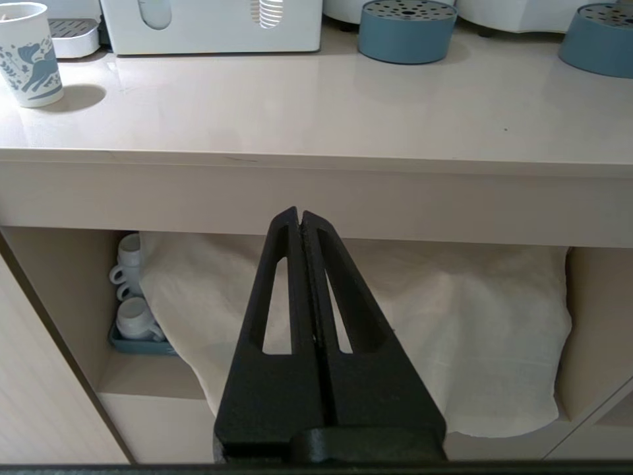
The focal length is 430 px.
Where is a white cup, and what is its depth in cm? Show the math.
Location: (138, 325)
Endpoints: (123, 300), (145, 339)
Size in the image = √((145 - 123)² + (339 - 300)²) = 45 px
Actual size ≈ 8.1 cm
Distance = focal length × actual size / size in the image = 430 × 8.1 / 45 = 77.4 cm
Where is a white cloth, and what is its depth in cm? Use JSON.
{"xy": [469, 295], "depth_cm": 64.9}
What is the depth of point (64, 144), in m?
0.408
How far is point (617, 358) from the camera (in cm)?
60.6
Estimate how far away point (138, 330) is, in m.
0.769
